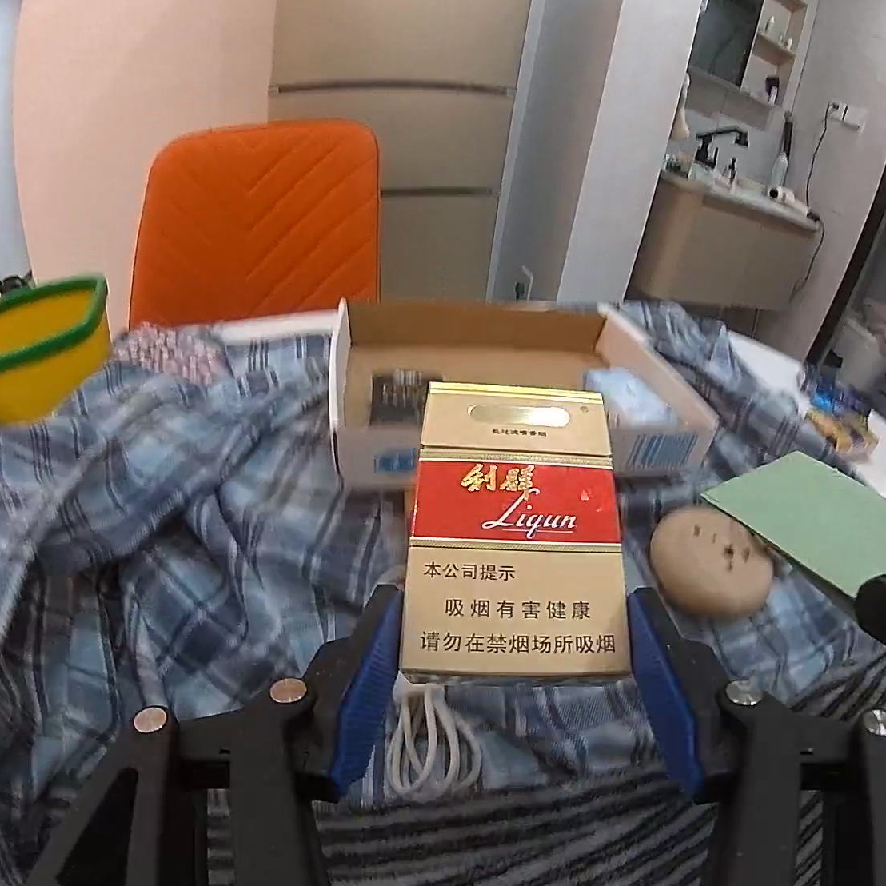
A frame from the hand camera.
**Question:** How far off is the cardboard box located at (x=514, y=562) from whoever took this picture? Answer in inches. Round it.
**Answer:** 5

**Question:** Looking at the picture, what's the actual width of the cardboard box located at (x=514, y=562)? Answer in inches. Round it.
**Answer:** 2

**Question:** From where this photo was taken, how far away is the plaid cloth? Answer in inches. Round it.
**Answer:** 8

